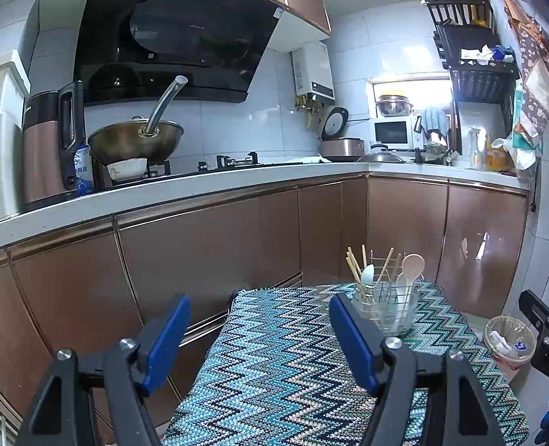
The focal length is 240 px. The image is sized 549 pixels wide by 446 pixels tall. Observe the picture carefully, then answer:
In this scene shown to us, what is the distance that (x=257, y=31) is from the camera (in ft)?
2.82

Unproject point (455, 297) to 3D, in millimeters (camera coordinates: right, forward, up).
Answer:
(969, 943, -377)

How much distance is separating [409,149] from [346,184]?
2.648 feet

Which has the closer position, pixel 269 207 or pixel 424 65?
pixel 269 207

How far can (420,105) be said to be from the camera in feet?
4.46

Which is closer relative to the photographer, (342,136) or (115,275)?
(115,275)

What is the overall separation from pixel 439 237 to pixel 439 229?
0.134ft

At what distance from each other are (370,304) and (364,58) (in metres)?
1.90

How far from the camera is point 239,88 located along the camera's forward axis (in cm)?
112.1

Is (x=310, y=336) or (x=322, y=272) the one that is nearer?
(x=310, y=336)

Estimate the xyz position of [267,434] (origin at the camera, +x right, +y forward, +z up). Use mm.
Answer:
(-4, 243, -308)

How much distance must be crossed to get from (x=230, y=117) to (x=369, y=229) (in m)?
0.99

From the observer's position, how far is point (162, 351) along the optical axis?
0.266 ft

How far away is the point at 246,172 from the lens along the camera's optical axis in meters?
0.62

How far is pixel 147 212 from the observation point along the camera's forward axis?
0.45 metres

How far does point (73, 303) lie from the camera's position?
1.106ft

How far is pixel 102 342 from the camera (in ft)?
1.26
